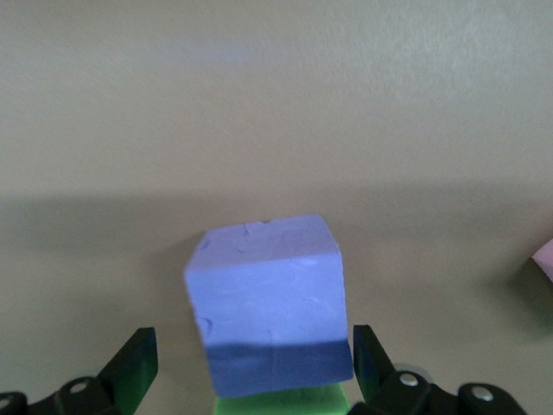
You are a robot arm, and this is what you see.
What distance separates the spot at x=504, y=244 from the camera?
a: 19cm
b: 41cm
a
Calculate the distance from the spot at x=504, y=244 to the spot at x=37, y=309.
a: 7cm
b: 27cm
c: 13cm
b
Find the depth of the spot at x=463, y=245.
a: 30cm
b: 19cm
b
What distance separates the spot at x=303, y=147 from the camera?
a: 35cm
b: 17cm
b
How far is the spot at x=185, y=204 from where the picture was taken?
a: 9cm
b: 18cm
b
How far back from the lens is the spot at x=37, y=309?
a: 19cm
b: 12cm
a
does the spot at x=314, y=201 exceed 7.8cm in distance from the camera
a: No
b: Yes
b
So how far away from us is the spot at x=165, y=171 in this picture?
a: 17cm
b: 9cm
a
